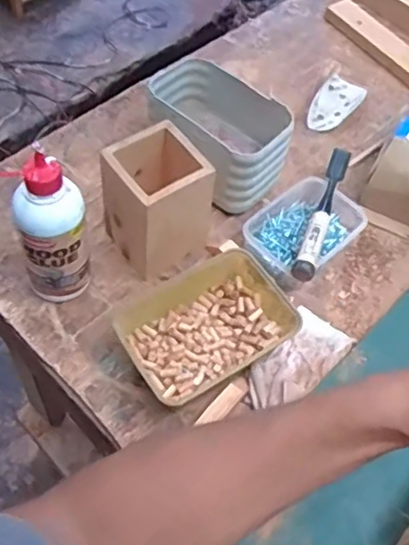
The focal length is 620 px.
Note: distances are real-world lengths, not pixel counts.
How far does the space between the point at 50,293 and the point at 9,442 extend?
97.3 cm

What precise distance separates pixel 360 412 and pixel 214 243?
1.562 feet

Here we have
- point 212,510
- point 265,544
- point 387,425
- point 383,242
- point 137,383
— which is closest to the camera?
point 387,425

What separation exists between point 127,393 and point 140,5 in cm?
213.6

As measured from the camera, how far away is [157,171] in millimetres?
704

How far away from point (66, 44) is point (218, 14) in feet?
1.981

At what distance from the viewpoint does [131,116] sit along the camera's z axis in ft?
2.967

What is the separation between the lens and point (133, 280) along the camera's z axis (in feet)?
2.392

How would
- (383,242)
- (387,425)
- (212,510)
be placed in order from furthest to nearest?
(383,242) → (212,510) → (387,425)

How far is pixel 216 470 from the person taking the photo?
0.358 metres

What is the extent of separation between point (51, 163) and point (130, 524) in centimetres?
34.5

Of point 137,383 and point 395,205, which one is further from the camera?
point 395,205

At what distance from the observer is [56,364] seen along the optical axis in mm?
666

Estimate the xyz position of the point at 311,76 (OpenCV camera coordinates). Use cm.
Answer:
(15.9, -29.3, 93.8)

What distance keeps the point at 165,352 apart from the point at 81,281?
0.134m

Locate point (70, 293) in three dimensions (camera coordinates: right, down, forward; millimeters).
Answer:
(-153, 24, 701)

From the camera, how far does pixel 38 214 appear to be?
59.8 cm

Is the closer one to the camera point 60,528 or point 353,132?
point 60,528

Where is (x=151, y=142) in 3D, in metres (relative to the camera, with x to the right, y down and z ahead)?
(-0.058, -0.141, 0.676)

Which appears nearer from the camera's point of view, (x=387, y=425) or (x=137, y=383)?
(x=387, y=425)

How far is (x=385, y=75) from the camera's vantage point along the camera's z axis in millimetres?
958

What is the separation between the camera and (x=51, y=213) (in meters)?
0.598

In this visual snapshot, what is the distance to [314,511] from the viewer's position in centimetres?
56.9
